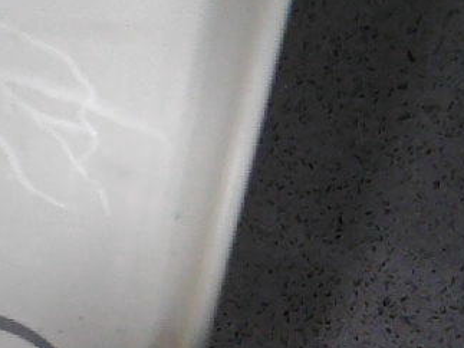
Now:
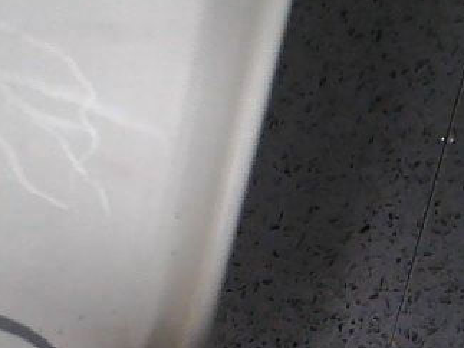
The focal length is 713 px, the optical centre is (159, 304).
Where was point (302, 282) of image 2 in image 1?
[439, 87]
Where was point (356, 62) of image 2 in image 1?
out of view
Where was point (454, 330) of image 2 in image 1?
out of view
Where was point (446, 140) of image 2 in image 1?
out of view
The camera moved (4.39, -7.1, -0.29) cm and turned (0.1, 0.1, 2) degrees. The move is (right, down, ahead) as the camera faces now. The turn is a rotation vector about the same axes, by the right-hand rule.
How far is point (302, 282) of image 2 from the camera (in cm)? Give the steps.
Same point in image 1: (439, 87)
Lens distortion: small
Corrected for the turn = (439, 87) rotated by (-0.1, -0.1, -2) degrees = (430, 79)
Disparity in y = 79 - 282 = -203 px
Pixels from centre = 79 - 304 = -225 px
Depth = (focal length · move down - pixels from centre · move ahead) / disparity = (713 · (-7.1) - (-225) · (-0.29)) / (-203) = (-5062.3 - 65.25) / (-203) = -5127.55 / (-203) = 25.3 cm
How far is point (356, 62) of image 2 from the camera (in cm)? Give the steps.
Same point in image 1: out of view, so can't triangulate
Depth by eye ≈ 25.2 cm
